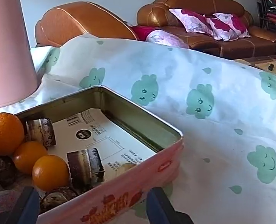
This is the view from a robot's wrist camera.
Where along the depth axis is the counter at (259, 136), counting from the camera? Along the camera's viewing axis, the counter at (259, 136) is 30 centimetres out.
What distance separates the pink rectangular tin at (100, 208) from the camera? The depth of the pink rectangular tin at (100, 208) is 16 centimetres.
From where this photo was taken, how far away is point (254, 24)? Point (254, 24) is at a depth of 354 centimetres.
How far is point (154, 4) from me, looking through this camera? The camera is separated from point (154, 4) by 250 centimetres.
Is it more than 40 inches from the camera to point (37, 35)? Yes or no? Yes.
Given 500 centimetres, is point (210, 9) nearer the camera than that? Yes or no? Yes.
